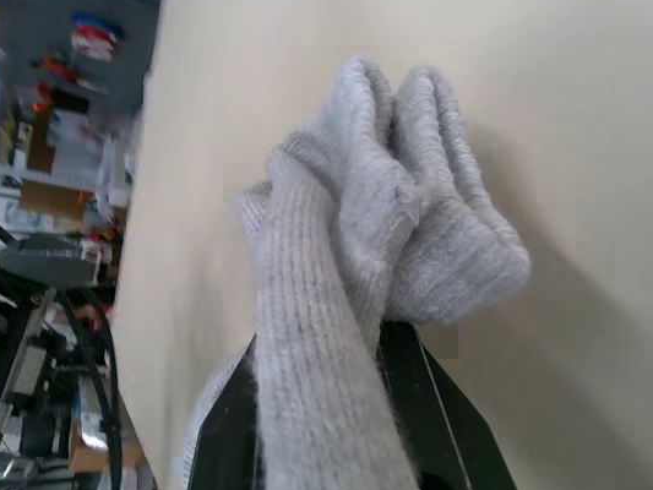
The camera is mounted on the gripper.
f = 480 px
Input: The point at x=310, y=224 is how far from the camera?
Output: 6.8 centimetres
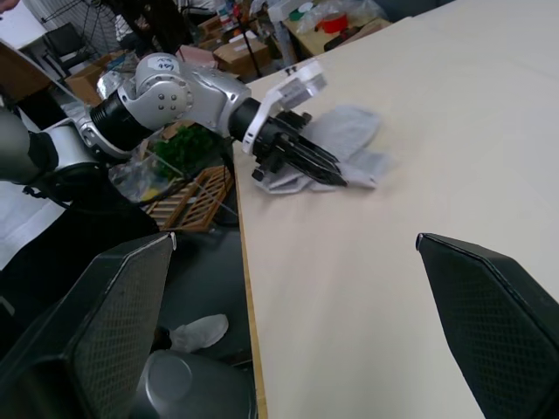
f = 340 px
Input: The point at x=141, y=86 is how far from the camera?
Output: 33.8 centimetres
